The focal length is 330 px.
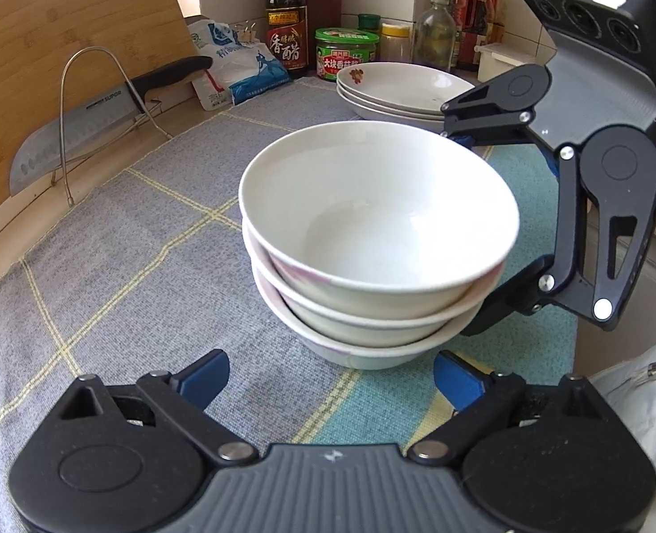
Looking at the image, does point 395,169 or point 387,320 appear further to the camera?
point 395,169

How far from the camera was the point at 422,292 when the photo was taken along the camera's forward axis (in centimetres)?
9.1

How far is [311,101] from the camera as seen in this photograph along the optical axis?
1.353 feet

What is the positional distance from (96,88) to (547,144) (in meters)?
0.412

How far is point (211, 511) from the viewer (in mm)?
39

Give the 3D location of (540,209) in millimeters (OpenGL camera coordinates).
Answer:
(199, 55, -263)

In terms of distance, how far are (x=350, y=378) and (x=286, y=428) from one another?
0.135 ft

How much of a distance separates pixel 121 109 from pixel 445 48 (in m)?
0.491

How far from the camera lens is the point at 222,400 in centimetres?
15.5

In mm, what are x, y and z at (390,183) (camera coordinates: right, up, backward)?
(33, 44, -171)

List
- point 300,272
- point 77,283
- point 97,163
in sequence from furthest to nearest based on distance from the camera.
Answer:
1. point 97,163
2. point 77,283
3. point 300,272

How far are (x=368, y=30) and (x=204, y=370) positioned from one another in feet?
1.977

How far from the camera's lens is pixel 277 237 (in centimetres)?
15.1

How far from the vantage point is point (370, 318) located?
101 mm

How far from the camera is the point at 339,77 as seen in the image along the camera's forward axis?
13.84 inches

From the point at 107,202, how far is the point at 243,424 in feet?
0.829

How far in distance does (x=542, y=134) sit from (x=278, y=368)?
184mm

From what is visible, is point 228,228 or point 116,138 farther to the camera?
point 116,138

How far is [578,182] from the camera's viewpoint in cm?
11.2

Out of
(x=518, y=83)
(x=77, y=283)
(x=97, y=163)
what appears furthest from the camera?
(x=97, y=163)

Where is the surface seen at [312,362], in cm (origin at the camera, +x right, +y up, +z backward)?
(-0.8, -5.0, -16.8)

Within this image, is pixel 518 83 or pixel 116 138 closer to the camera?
pixel 518 83

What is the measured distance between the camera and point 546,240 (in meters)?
0.233
